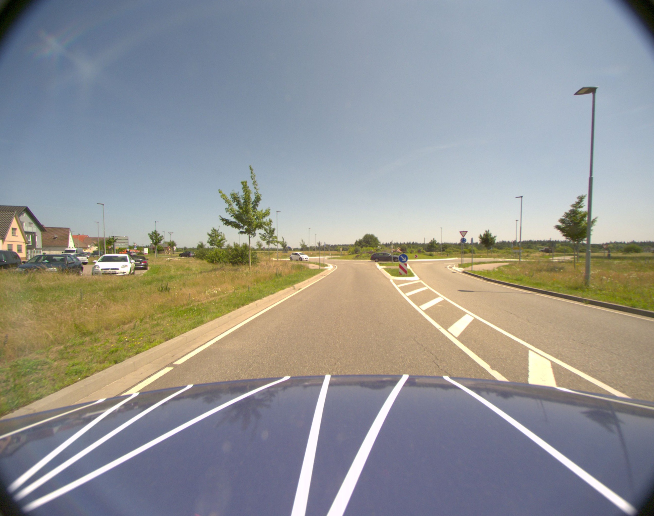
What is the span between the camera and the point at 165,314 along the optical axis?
6.08 metres

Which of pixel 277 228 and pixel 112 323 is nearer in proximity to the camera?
pixel 112 323

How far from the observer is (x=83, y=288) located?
963 cm

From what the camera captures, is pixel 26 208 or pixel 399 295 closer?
pixel 399 295

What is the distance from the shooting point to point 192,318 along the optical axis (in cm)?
582

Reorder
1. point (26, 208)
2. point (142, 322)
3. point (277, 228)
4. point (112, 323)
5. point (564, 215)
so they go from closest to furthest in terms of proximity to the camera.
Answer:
point (112, 323) → point (142, 322) → point (564, 215) → point (277, 228) → point (26, 208)

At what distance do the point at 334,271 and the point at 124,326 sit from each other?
18230mm

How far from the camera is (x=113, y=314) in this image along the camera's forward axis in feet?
17.5

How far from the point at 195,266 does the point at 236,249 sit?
20.8 ft

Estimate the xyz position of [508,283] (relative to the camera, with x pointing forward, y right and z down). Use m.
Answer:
(12.87, 10.10, 1.31)

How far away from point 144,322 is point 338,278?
1220 centimetres

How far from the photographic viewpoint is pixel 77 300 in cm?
665

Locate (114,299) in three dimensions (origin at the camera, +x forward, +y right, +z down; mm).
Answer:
(7012, -6540, 1201)

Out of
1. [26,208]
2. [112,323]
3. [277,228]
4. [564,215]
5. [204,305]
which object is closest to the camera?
[112,323]

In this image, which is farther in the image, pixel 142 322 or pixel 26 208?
pixel 26 208

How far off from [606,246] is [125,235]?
322 ft

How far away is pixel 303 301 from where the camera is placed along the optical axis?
8645 millimetres

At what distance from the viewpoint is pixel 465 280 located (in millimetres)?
15006

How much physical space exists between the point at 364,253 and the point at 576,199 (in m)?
28.7

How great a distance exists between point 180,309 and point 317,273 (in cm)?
1201

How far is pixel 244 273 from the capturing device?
14.1 m

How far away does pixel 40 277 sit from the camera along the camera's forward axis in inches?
451

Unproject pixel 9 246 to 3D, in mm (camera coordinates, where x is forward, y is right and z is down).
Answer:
(35810, -49641, -2155)
